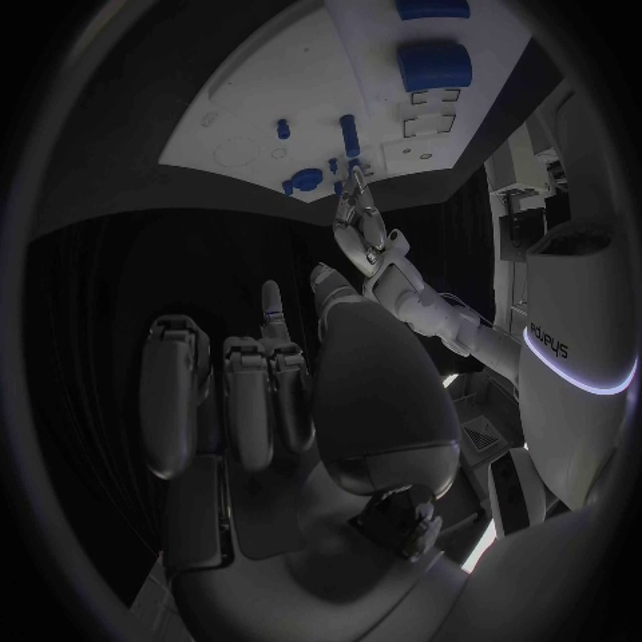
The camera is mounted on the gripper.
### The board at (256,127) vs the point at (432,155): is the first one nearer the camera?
Yes

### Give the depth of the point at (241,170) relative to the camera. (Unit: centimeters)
Roughly 23.1 cm

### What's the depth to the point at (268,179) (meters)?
Roughly 0.287 m

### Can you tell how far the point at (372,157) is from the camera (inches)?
Roughly 10.0 in

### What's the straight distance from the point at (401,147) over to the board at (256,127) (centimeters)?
Roughly 21.8 cm

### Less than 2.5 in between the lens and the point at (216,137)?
No

